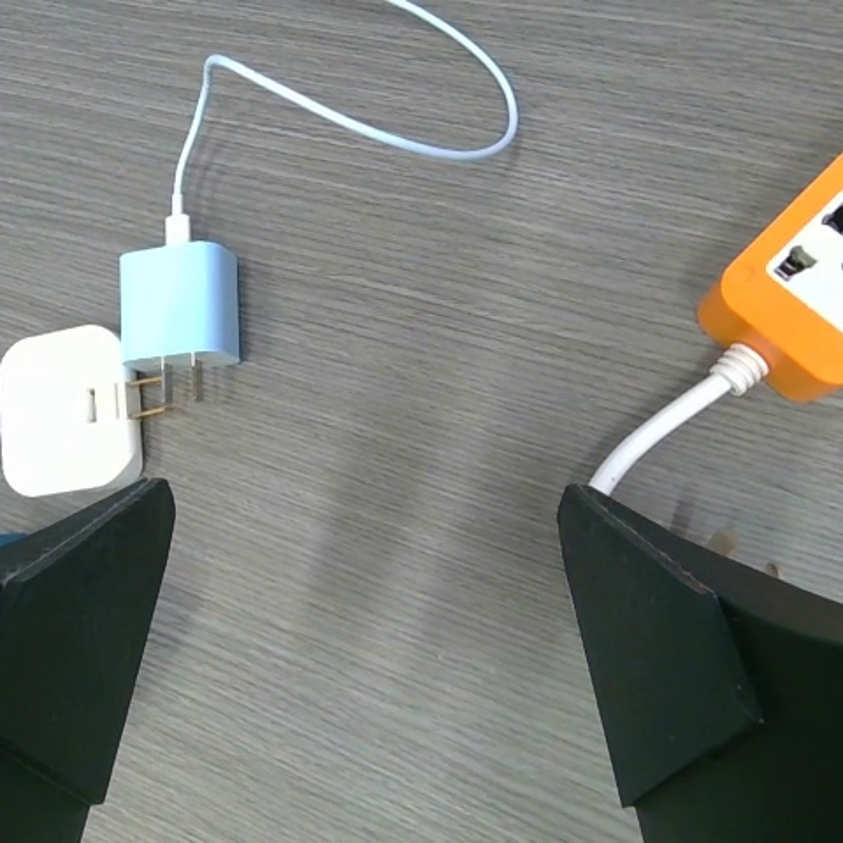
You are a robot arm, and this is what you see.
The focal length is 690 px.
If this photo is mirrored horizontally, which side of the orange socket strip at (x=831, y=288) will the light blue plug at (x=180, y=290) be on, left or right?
Right.
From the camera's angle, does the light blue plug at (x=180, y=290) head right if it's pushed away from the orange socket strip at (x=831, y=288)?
No.
